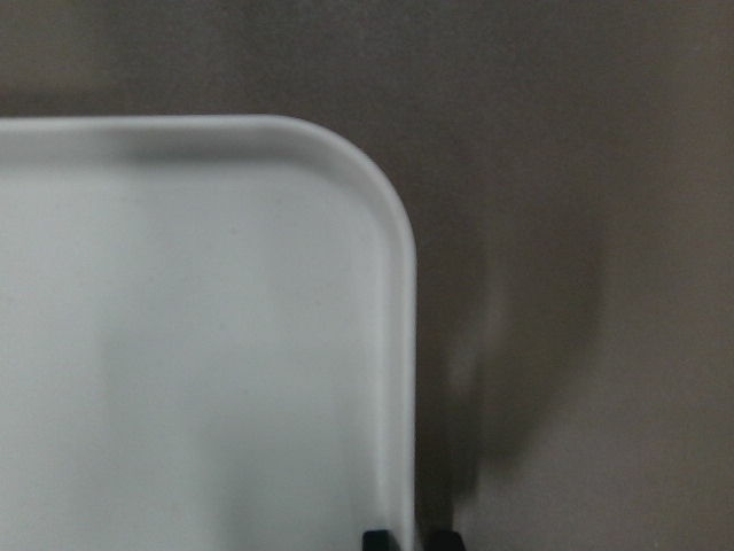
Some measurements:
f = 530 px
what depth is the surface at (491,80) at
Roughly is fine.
That's 13 cm.
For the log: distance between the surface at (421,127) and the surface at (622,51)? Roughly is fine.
Best guess: 5 cm.
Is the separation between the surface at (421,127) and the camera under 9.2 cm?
nope
